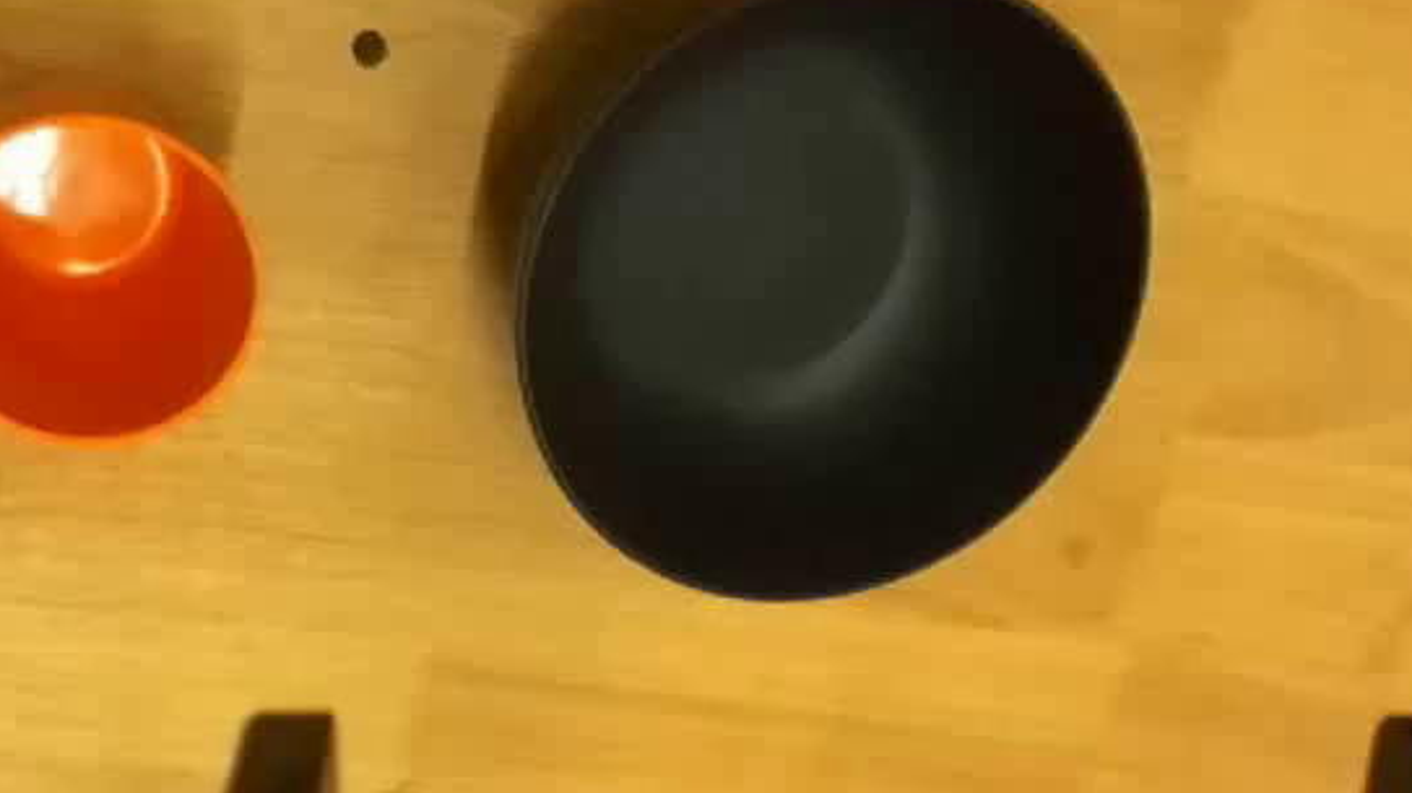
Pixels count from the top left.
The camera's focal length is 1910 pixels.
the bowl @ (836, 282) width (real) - 174 millimetres.
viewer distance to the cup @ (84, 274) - 505 millimetres.
